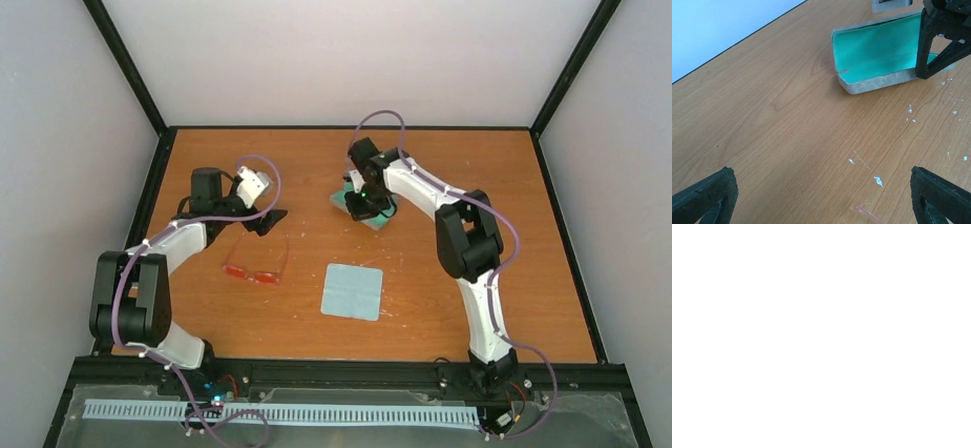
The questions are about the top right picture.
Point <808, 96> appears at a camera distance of 29.2 cm.
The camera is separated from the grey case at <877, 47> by 29.7 cm.
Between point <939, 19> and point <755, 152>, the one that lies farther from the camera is point <755, 152>.
